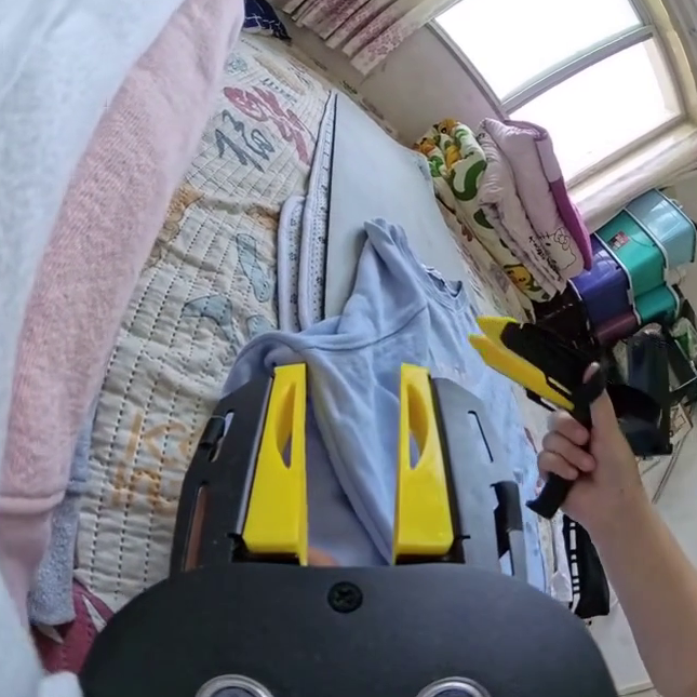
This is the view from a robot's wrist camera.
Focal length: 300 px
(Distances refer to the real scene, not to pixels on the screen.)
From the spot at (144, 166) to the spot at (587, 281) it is 241.6 cm.
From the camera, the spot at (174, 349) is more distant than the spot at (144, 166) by 12.1 cm.
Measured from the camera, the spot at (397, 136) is 154.4 cm away.
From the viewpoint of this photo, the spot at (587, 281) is 170.8 cm away.
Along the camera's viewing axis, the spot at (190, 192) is 27.2 cm out.
